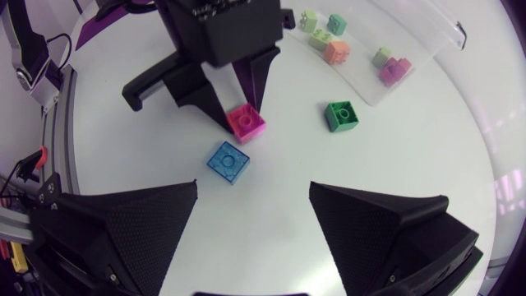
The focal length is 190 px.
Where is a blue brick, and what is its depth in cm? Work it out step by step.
Pixel: (228, 161)
Edge pixels: (215, 152), (242, 172)
Size in pixels = sqrt((242 - 215)^2 + (172 - 152)^2) = 34 px
Physical size ≈ 3.4 cm
Distance = focal length * physical size / size in pixels = 190 * 3.4 / 34 = 19.0 cm
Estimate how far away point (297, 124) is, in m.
0.220
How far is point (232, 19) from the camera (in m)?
0.070
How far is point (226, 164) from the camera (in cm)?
18.2
